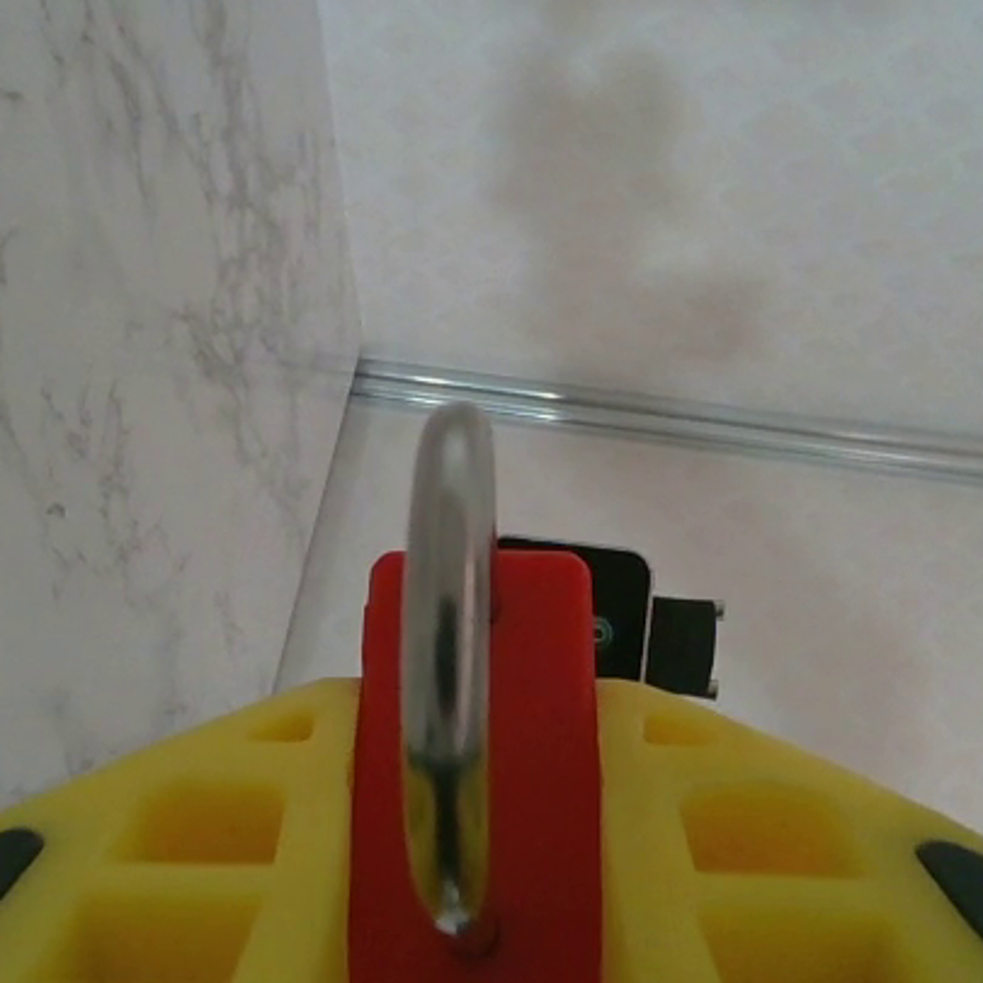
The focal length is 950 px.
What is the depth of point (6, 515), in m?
0.33
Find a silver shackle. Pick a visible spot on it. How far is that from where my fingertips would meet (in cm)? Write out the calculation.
Where the fingertips would meet: at (477, 736), depth ≈ 9.5 cm
Silver shackle: at (452, 527), depth ≈ 6.9 cm
Ahead = object depth − fingertip depth = 6.9 − 9.5 = -2.6 cm
Right of the fingertips ≈ -0.2 cm
Down from the fingertips ≈ -2.3 cm
Total distance = √(ahead² + right² + down²) = √((-2.6)² + (-0.2)² + (-2.3)²) = 3.5 cm
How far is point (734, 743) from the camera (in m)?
0.08
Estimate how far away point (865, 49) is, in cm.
56.8
